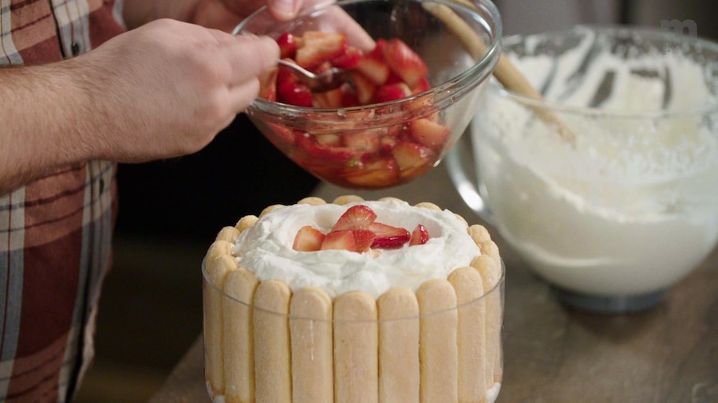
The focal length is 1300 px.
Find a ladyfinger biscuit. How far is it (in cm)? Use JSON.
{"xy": [215, 314], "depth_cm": 80.7}
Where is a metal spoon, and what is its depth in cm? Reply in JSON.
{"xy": [317, 79], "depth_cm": 99.1}
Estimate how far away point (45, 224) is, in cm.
103.3
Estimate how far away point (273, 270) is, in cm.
78.2
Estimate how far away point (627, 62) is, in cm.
129.0
